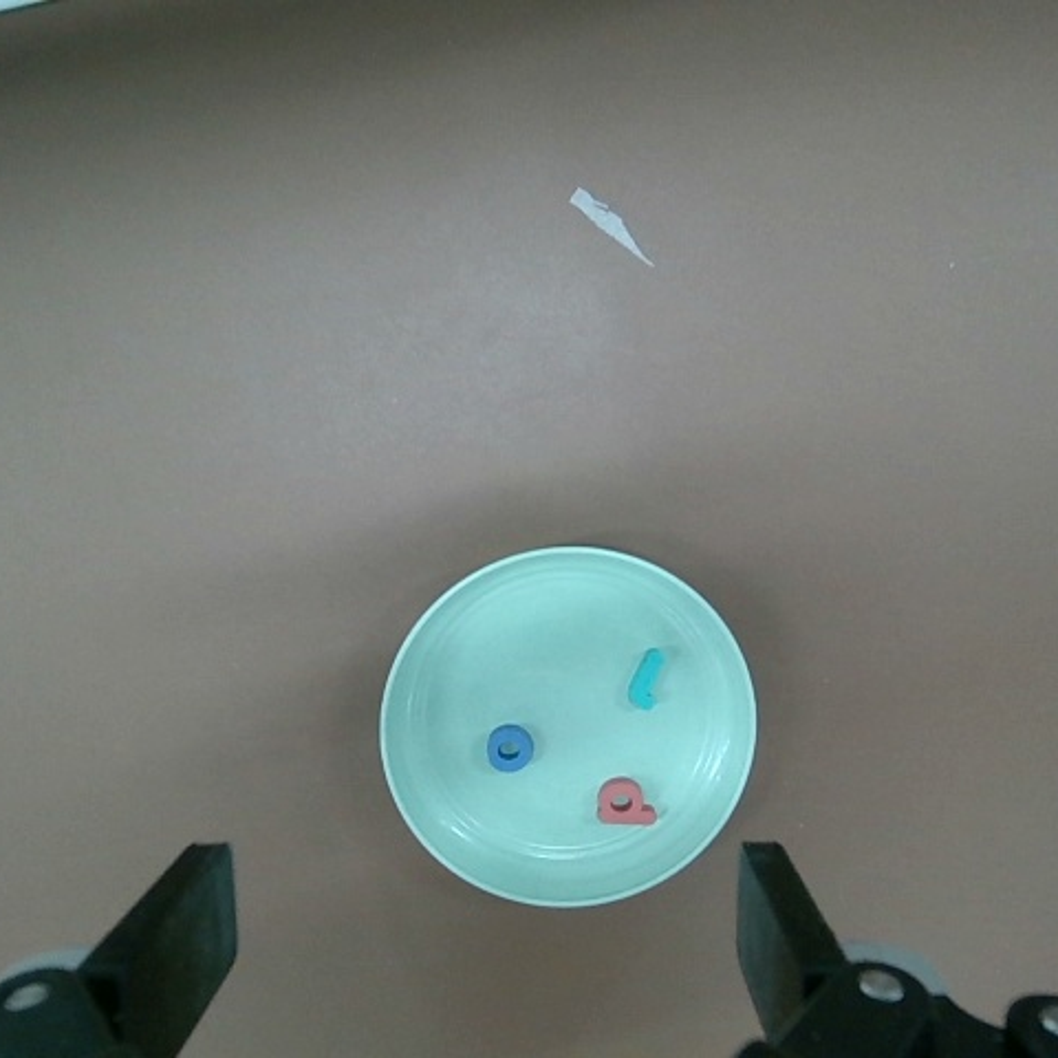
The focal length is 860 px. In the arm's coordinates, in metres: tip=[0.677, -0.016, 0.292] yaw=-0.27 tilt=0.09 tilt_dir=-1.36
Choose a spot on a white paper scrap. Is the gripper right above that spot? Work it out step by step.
White paper scrap: pixel (583, 199)
Spot straight below the gripper: (500, 571)
Error right in the image ≈ 0.046 m
Error up in the image ≈ 0.189 m
Image right, in the arm's axes = (cos(yaw), sin(yaw)) = (cos(-0.27), sin(-0.27)) = (0.964, -0.267)
Image up, in the arm's axes = (-sin(yaw), cos(yaw)) = (0.267, 0.964)
Move = error right × image right + error up × image up = 0.046 × (0.964, -0.267) + 0.189 × (0.267, 0.964) = (0.095, 0.170) m
New position = tip + move = (0.677, -0.016) + (0.095, 0.170) = (0.772, 0.154) m
Distance to move = √(0.095² + 0.170²) = 0.195 m
Lined up (within 0.02 m)? 0.195 ≥ 0.02, so no
